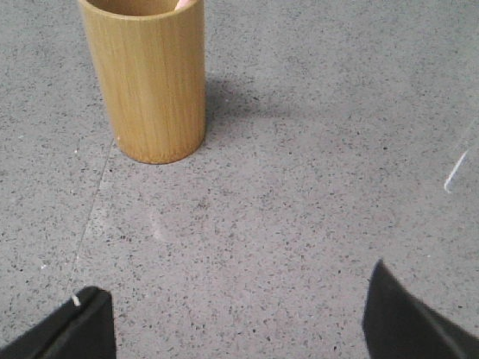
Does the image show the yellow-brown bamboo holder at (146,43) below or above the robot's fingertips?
Above.
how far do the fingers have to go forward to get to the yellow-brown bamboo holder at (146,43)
About 0.180 m.
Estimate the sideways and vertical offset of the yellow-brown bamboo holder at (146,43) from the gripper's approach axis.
0.055 m left and 0.067 m up.
